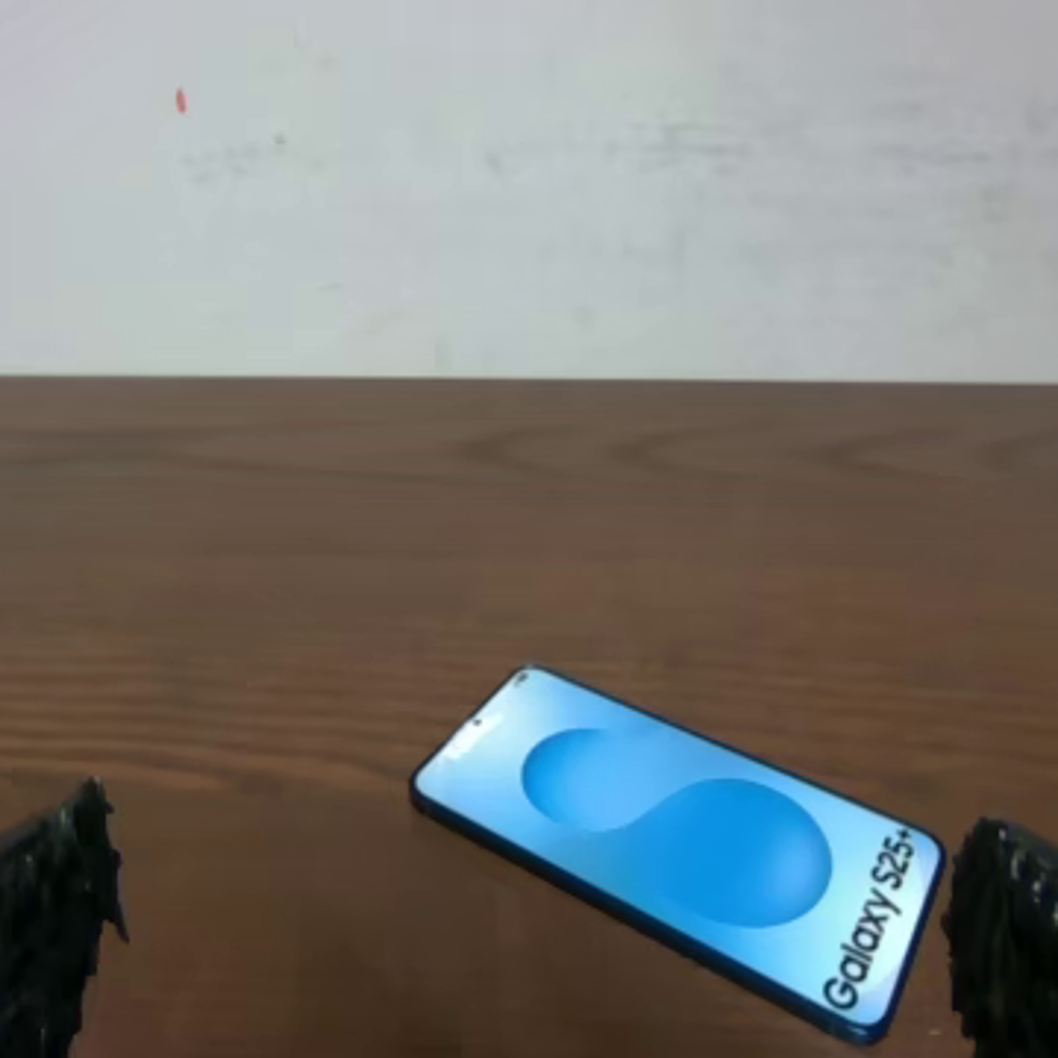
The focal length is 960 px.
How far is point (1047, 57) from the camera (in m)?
0.520
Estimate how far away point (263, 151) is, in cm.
54.5
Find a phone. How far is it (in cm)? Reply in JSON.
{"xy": [759, 871], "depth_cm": 28.4}
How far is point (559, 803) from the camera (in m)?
0.305
